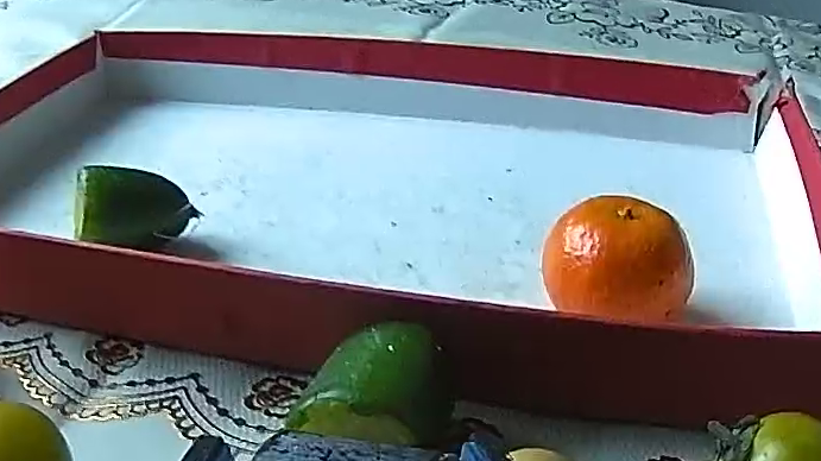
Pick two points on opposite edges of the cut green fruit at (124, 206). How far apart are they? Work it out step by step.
Actual size: about 4.3 cm
Edge pixels: (73, 201), (200, 215)
Size in the image = sqrt((200 - 73)^2 + (215 - 201)^2) = 128 px
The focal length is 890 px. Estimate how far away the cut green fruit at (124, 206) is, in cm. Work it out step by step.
Distance from the camera = focal length * actual size / size in the image = 890 * 4.3 / 128 = 29.9 cm
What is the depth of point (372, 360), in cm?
19.9
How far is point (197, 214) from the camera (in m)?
0.295
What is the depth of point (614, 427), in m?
0.218
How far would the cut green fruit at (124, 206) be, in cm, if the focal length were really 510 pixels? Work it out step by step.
Distance from the camera = focal length * actual size / size in the image = 510 * 4.3 / 128 = 17.1 cm
